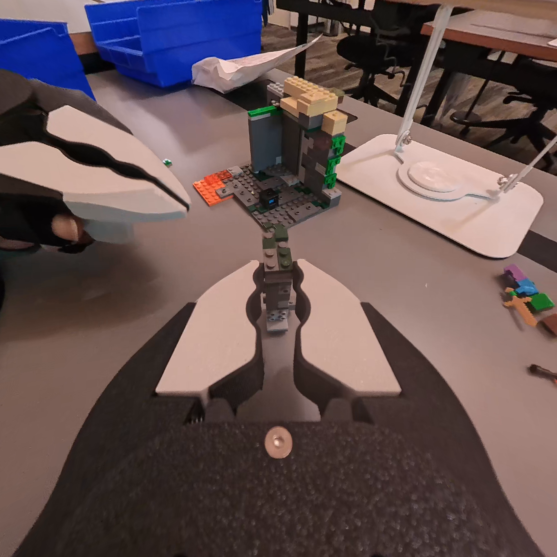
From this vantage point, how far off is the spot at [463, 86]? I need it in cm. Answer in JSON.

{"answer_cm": 173.2}

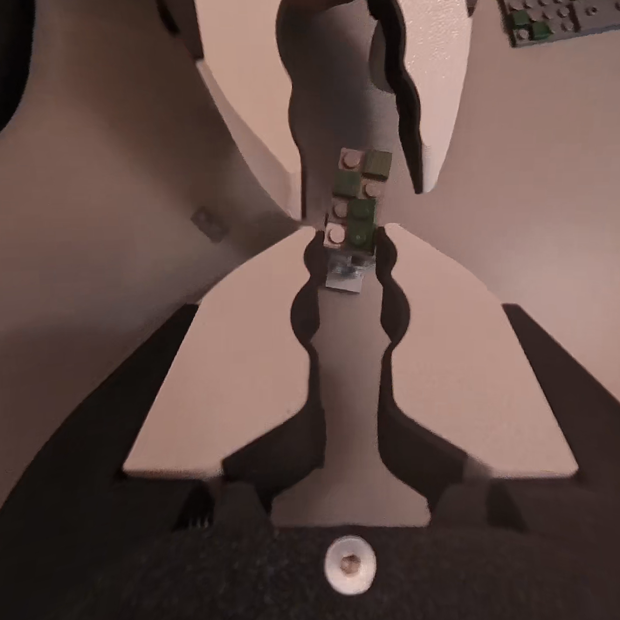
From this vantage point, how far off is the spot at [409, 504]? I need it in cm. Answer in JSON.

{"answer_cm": 19.4}

